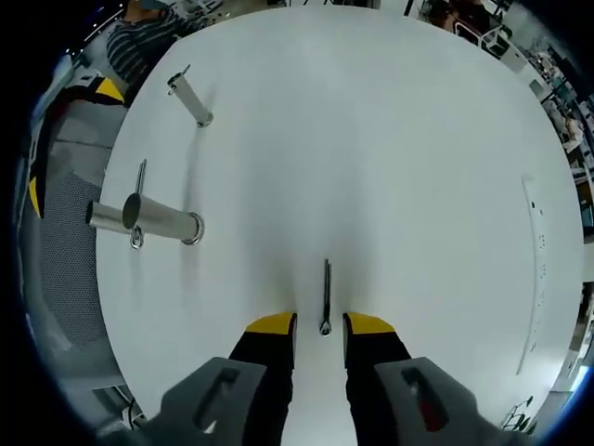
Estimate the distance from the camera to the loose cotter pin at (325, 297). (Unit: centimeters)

12.4

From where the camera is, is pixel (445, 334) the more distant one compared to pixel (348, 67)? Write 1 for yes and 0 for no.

0

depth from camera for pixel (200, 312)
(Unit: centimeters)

12.4

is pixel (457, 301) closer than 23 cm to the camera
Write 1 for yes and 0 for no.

1

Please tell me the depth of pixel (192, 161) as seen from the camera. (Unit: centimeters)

14.5

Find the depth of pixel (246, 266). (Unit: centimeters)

12.9

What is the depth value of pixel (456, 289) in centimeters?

12.0

